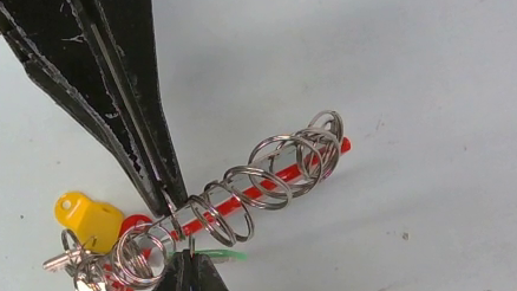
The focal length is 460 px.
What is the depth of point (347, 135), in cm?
29.0
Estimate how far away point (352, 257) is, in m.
0.280
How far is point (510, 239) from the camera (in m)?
0.281
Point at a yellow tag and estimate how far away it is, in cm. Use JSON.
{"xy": [93, 221], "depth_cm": 27.5}
